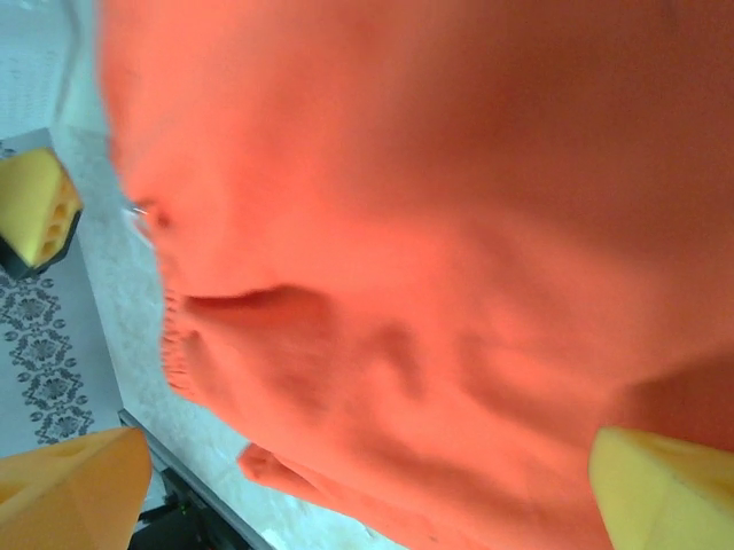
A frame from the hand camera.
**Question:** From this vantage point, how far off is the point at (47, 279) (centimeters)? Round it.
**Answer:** 62 cm

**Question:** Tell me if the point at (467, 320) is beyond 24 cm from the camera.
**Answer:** no

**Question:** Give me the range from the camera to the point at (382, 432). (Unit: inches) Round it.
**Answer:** 6 in

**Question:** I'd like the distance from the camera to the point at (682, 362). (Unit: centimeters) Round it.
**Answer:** 9 cm

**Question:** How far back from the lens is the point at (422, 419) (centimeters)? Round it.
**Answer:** 14 cm

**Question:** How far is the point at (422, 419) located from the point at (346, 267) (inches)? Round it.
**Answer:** 2 in

